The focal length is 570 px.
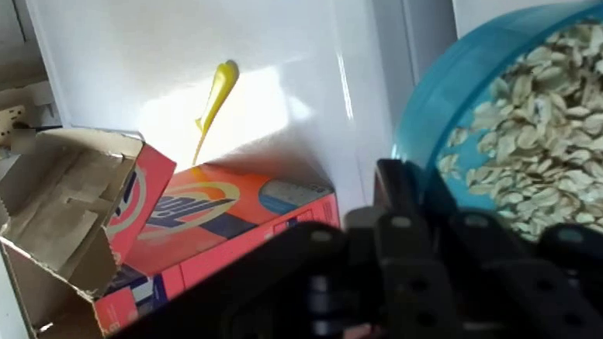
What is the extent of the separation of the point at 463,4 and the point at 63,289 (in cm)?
43.2

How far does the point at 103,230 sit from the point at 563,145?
0.872 feet

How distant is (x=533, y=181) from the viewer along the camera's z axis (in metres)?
0.192

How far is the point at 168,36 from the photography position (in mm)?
616

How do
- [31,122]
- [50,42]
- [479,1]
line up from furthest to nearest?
[31,122], [50,42], [479,1]

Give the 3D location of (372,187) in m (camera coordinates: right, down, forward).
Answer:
(0.056, 0.014, 0.458)

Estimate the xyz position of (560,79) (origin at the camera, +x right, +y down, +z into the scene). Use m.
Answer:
(0.083, -0.029, 0.181)

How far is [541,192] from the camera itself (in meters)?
0.194

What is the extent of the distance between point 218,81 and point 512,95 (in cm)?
40.8

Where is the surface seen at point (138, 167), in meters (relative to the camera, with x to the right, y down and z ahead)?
(-0.105, -0.002, 0.367)

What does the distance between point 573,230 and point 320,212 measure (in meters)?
0.364

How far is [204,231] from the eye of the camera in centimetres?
43.9

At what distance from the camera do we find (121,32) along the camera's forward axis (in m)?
0.698

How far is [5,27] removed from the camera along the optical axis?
3.394 ft

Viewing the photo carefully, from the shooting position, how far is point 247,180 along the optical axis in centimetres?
55.0

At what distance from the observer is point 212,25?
0.546m

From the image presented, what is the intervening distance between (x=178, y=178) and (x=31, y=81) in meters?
0.624

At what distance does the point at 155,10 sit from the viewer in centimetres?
61.7

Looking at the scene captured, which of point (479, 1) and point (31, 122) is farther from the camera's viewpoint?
point (31, 122)

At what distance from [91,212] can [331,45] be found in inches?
8.64

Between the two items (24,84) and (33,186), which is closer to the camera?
(33,186)

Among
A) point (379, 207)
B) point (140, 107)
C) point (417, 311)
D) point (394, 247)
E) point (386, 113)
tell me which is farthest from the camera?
point (140, 107)

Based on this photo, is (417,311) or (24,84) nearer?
(417,311)
